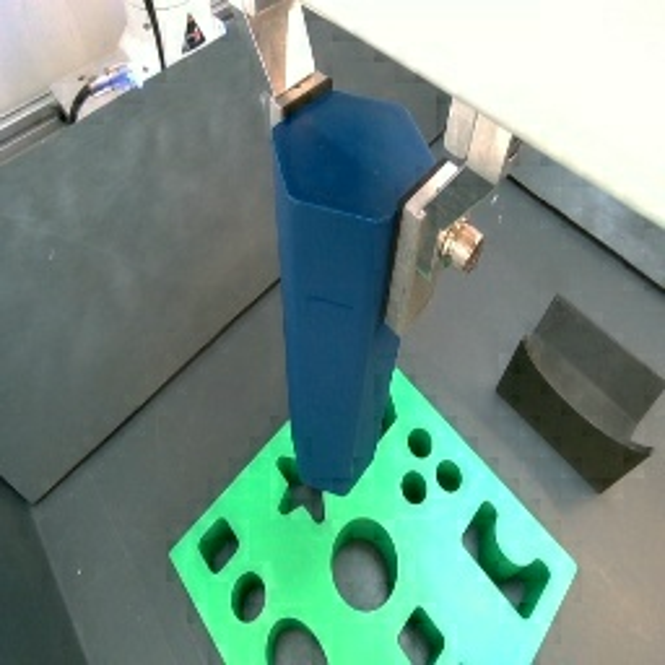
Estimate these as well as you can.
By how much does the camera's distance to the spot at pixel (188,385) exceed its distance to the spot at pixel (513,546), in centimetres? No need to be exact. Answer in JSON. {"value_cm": 12}
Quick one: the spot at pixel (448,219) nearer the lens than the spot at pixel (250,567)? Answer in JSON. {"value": true}
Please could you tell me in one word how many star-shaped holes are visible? One
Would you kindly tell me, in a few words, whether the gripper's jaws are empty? No, they are not.
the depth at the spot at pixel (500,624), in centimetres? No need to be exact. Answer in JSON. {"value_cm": 30}
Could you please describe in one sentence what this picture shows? A gripper holds a long blue hexagonal object above a green board with variously shaped cut-outs, while a dark block with a curved side lies on the grey surface nearby.
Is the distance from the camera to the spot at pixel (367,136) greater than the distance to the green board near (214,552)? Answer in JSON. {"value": false}
